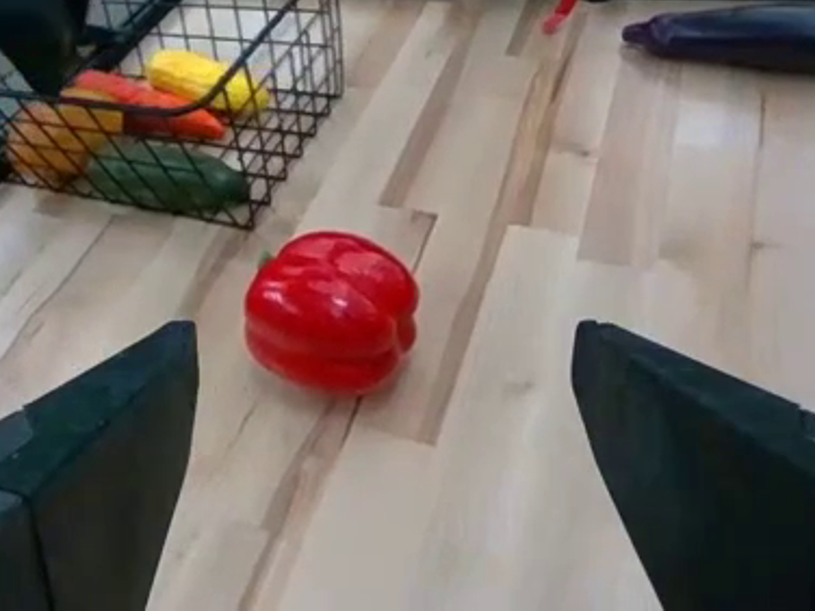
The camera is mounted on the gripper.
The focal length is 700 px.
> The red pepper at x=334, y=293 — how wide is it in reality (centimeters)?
around 8.3 cm
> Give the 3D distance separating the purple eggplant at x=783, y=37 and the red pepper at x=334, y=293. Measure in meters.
around 0.370 m
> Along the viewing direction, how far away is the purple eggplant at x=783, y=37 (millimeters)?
around 470 mm
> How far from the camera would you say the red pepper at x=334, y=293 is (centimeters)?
around 33.5 cm
